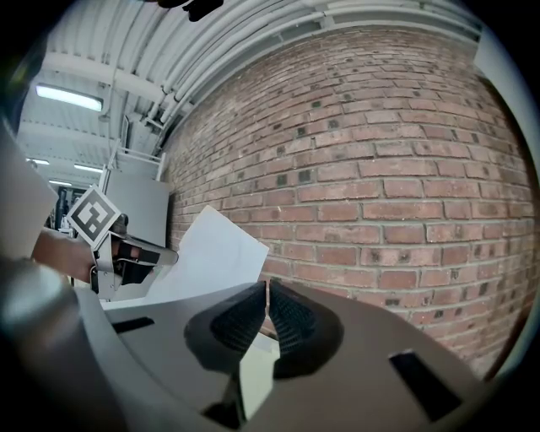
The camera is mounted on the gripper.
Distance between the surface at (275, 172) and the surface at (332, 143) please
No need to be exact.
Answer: Approximately 0.21 meters.
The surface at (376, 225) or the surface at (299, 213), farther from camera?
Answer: The surface at (299, 213).
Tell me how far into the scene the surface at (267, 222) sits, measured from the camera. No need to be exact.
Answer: Approximately 0.44 meters.
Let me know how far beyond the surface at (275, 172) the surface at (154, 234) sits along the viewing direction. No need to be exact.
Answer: Approximately 0.33 meters.
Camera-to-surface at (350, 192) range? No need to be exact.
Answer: Approximately 0.31 meters.
